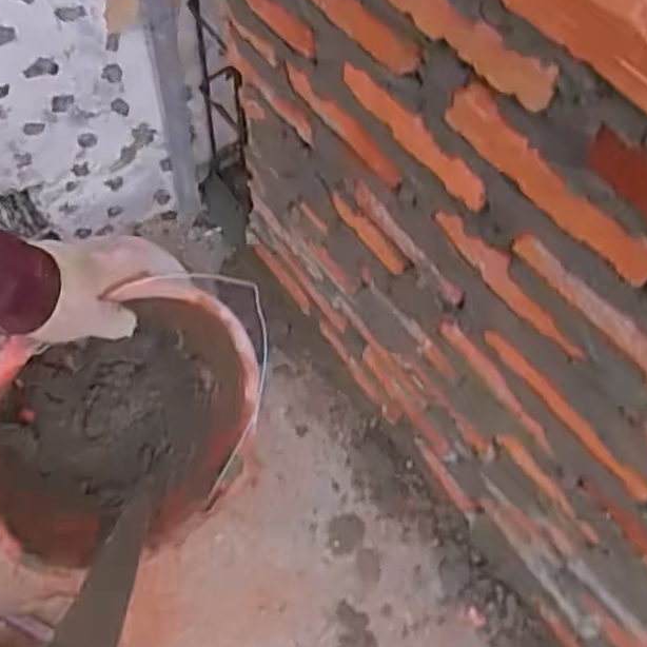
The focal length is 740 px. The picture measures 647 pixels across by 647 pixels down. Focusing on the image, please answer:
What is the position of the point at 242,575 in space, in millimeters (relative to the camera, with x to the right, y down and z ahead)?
(-125, 360, 1160)

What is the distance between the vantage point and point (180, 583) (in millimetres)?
1147

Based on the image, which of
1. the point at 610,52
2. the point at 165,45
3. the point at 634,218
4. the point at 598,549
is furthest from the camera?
the point at 165,45

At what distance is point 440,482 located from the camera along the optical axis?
1132mm

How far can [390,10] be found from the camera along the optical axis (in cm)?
57.2

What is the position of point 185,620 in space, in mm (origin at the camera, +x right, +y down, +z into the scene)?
(-202, 411, 1127)

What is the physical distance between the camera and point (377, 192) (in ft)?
2.491

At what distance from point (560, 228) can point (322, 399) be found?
73.5cm

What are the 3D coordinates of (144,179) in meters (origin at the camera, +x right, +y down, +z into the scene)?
(-0.323, -0.260, 1.278)

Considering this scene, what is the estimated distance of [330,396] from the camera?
49.61 inches

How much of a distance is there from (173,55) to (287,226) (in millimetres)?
316

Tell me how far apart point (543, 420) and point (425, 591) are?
0.495 meters

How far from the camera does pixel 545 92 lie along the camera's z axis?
49.1 centimetres

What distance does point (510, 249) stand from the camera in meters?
0.637

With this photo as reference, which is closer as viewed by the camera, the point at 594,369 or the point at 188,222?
the point at 594,369

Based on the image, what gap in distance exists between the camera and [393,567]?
1.178 metres

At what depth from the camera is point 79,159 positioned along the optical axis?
113.1cm

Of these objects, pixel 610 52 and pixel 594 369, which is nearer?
pixel 610 52

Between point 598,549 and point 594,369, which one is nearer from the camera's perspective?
point 594,369

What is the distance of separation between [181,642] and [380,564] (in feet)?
0.999

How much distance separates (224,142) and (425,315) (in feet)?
2.033

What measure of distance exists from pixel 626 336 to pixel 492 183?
0.494ft

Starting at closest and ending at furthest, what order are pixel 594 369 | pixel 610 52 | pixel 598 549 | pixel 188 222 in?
pixel 610 52 < pixel 594 369 < pixel 598 549 < pixel 188 222
